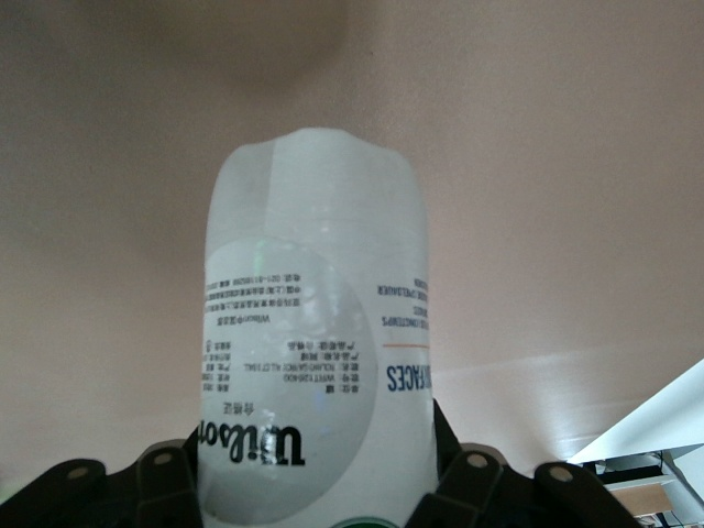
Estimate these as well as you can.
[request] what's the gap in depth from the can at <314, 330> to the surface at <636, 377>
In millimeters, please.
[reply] 472 millimetres.
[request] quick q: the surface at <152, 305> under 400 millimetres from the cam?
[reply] Yep.
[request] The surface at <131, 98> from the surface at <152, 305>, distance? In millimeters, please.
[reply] 162 millimetres.
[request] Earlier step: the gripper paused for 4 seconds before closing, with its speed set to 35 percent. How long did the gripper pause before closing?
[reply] It paused for 4 seconds before closing.
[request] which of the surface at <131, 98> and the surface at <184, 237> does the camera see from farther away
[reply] The surface at <184, 237>.
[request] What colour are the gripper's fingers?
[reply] Black
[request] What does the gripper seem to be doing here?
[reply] It seems to be gripping or about to grip a labelled cylindrical container.
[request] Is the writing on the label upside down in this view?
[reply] Yes, it is
